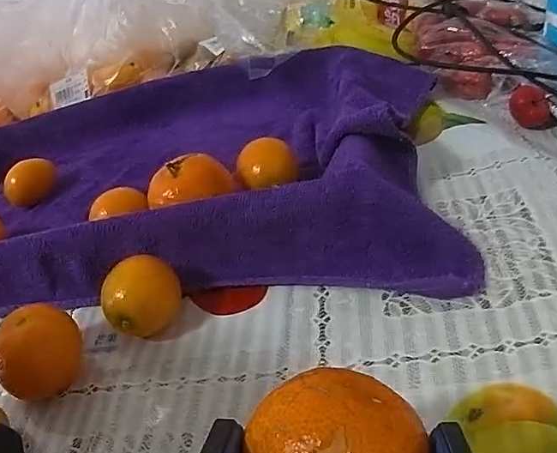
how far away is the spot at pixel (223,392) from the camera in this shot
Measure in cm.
18.5 cm.
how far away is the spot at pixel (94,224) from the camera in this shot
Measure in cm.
23.2 cm.
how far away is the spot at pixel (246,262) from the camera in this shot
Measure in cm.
22.3 cm.
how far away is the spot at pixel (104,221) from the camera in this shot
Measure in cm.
23.1 cm.
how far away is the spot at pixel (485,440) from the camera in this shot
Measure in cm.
14.4 cm.
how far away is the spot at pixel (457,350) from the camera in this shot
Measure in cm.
17.6 cm.
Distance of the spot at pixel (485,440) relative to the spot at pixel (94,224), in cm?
18.5 cm.
